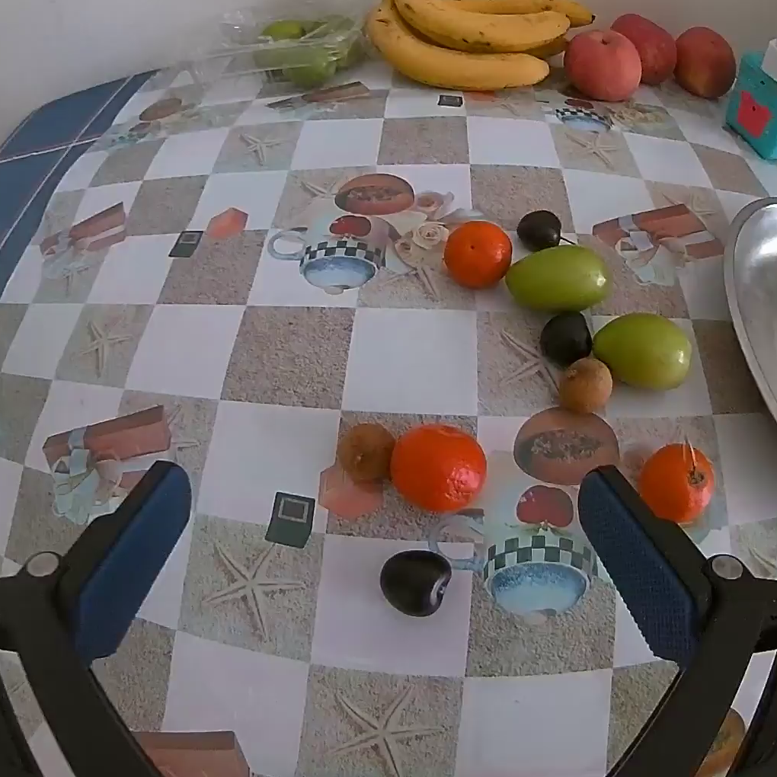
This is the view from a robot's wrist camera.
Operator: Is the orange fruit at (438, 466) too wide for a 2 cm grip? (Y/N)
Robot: Y
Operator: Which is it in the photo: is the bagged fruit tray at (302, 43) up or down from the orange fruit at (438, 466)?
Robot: up
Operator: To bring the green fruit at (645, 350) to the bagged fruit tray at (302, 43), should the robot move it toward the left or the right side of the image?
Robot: left
